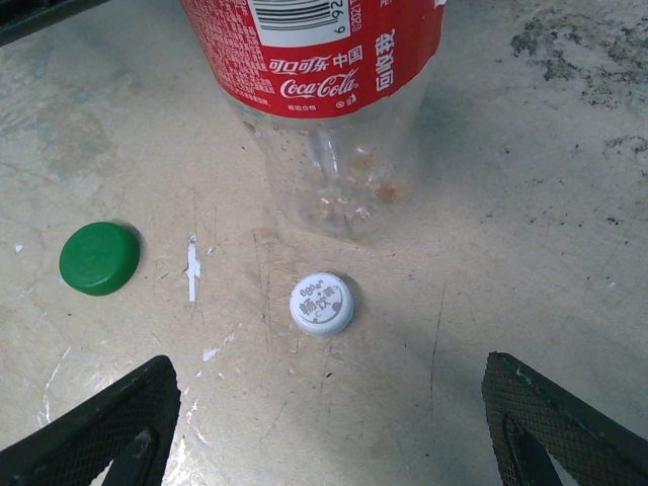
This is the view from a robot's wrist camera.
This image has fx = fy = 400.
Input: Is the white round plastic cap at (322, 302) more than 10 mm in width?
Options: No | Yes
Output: Yes
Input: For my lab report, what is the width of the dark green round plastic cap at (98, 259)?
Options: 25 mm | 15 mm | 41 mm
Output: 41 mm
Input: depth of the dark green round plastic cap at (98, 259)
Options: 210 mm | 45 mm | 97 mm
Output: 210 mm
